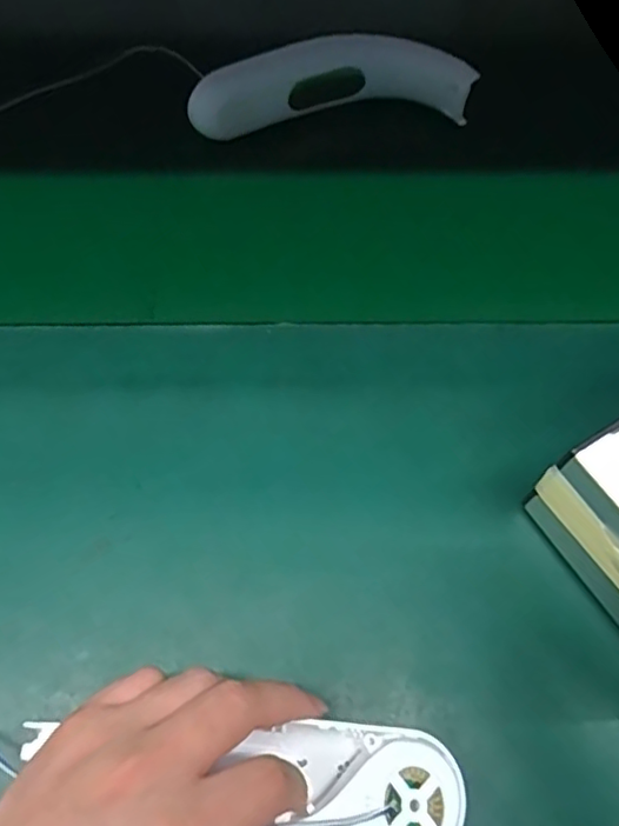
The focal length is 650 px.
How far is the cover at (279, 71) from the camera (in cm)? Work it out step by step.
Endpoints: (191, 93), (478, 74)
Real size ≈ 20.3 cm
Size in the image = √((478 - 191)² + (93 - 74)²) = 288 px
Depth = focal length × real size / size in the image = 650 × 20.3 / 288 = 45.8 cm
